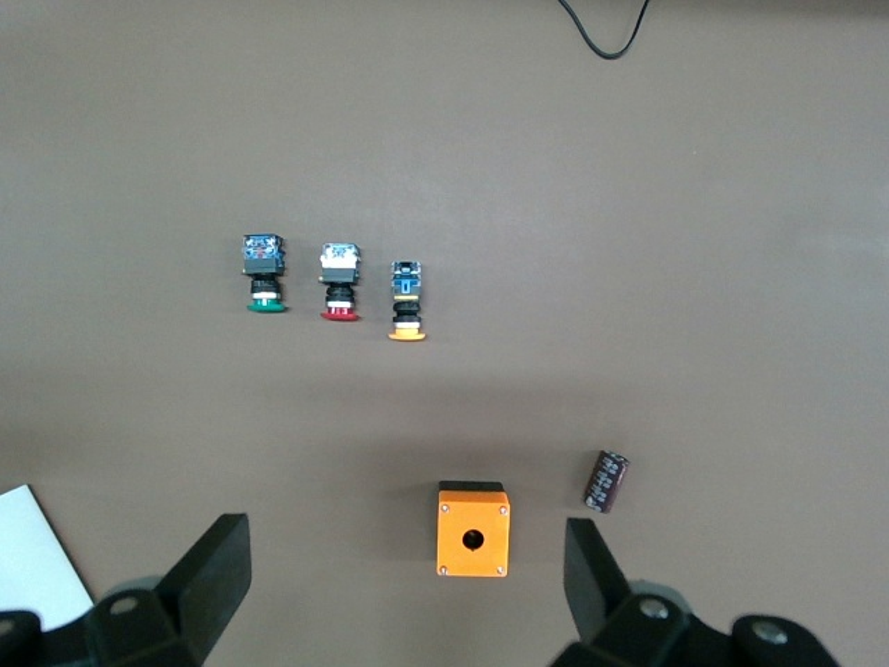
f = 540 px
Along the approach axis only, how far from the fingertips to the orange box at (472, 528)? The approach-axis offset between the TCP and the orange box at (472, 528) is 35.8 centimetres.
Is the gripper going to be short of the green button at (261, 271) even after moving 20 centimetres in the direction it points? yes
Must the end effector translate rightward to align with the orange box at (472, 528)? yes
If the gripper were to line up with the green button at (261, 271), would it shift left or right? The side of the gripper that the green button at (261, 271) is on is the left.
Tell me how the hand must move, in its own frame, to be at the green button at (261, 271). Using the gripper's own axes, the move from the fingertips to the green button at (261, 271) is 17.5 centimetres left, 8.0 centimetres up and 39.7 centimetres forward.
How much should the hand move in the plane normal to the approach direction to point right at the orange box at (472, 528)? The alignment correction needed for the orange box at (472, 528) in the gripper's own frame is 3.9 centimetres right and 17.7 centimetres down.
